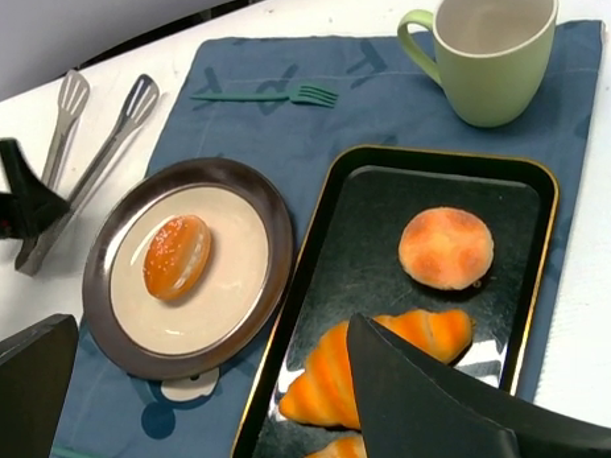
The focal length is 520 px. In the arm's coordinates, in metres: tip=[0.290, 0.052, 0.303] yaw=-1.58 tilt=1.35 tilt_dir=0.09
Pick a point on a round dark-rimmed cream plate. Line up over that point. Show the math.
Round dark-rimmed cream plate: pixel (155, 338)
Where the gripper would land: (384, 442)
Gap right in the image ≈ -0.198 m
Gap up in the image ≈ 0.102 m
Image right, in the arm's axes = (cos(yaw), sin(yaw)) = (cos(-1.58), sin(-1.58)) = (-0.009, -1.000)
Image up, in the arm's axes = (-sin(yaw), cos(yaw)) = (1.000, -0.009)
Move = gap right × image right + gap up × image up = -0.198 × (-0.009, -1.000) + 0.102 × (1.000, -0.009) = (0.104, 0.197) m
New position = tip + move = (0.290, 0.052) + (0.104, 0.197) = (0.394, 0.249) m
Length of the move = √(0.104² + 0.197²) = 0.223 m
Lined up before moving (within 0.02 m)? 0.223 ≥ 0.02, so no
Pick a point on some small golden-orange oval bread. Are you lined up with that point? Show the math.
Small golden-orange oval bread: pixel (445, 243)
Where the gripper would land: (384, 442)
Gap right in the image ≈ 0.067 m
Gap up in the image ≈ 0.134 m
Image right, in the arm's axes = (cos(yaw), sin(yaw)) = (cos(-1.58), sin(-1.58)) = (-0.009, -1.000)
Image up, in the arm's axes = (-sin(yaw), cos(yaw)) = (1.000, -0.009)
Move = gap right × image right + gap up × image up = 0.067 × (-0.009, -1.000) + 0.134 × (1.000, -0.009) = (0.133, -0.068) m
New position = tip + move = (0.290, 0.052) + (0.133, -0.068) = (0.423, -0.016) m
Length of the move = √(0.133² + (-0.068)²) = 0.149 m
Lined up (within 0.02 m)? 0.149 ≥ 0.02, so no
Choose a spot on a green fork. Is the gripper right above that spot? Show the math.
Green fork: pixel (304, 94)
Where the gripper would land: (384, 442)
Gap right in the image ≈ -0.038 m
Gap up in the image ≈ 0.342 m
Image right, in the arm's axes = (cos(yaw), sin(yaw)) = (cos(-1.58), sin(-1.58)) = (-0.009, -1.000)
Image up, in the arm's axes = (-sin(yaw), cos(yaw)) = (1.000, -0.009)
Move = gap right × image right + gap up × image up = -0.038 × (-0.009, -1.000) + 0.342 × (1.000, -0.009) = (0.342, 0.035) m
New position = tip + move = (0.290, 0.052) + (0.342, 0.035) = (0.632, 0.087) m
Length of the move = √(0.342² + 0.035²) = 0.344 m
Lined up (within 0.02 m)? 0.344 ≥ 0.02, so no
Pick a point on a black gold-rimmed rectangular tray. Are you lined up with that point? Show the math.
Black gold-rimmed rectangular tray: pixel (347, 275)
Where the gripper would land: (384, 442)
Gap right in the image ≈ -0.014 m
Gap up in the image ≈ 0.138 m
Image right, in the arm's axes = (cos(yaw), sin(yaw)) = (cos(-1.58), sin(-1.58)) = (-0.009, -1.000)
Image up, in the arm's axes = (-sin(yaw), cos(yaw)) = (1.000, -0.009)
Move = gap right × image right + gap up × image up = -0.014 × (-0.009, -1.000) + 0.138 × (1.000, -0.009) = (0.138, 0.013) m
New position = tip + move = (0.290, 0.052) + (0.138, 0.013) = (0.428, 0.065) m
Length of the move = √(0.138² + 0.013²) = 0.139 m
Lined up (within 0.02 m)? 0.139 ≥ 0.02, so no
